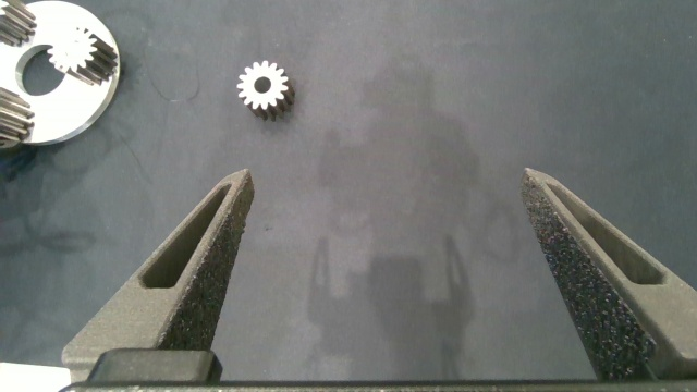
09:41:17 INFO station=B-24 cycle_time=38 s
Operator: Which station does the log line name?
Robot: The log line names station B-24.
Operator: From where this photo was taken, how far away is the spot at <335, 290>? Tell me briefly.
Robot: It's roughly 11.2 inches from the lens.
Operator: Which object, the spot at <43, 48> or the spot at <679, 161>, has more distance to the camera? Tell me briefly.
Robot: That would be the spot at <43, 48>.
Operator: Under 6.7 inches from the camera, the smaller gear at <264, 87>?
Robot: Nope
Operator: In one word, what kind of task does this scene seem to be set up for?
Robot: Assembly
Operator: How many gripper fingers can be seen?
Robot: Two gripper fingers can be seen.
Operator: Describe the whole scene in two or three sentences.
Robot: A gripper with two grey, open fingers hangs over a dark, flat surface. A small metal gear stands on its own on the surface, and a round pale plate carrying more gears is partly visible in the top left corner. The middle of the surface is empty apart from soft shadows or reflections.
